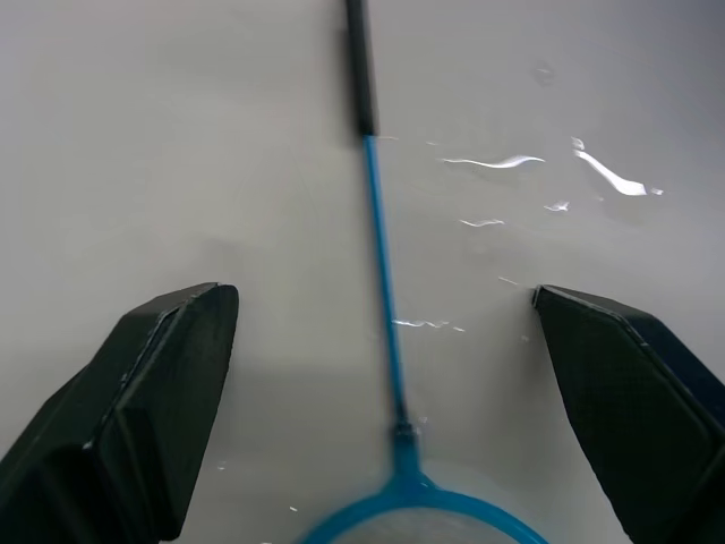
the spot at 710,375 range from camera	6.3 centimeters
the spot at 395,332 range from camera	10.1 centimeters
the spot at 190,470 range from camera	7.3 centimeters
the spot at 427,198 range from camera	10.5 centimeters
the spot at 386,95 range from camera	10.5 centimeters
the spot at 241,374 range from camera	9.9 centimeters
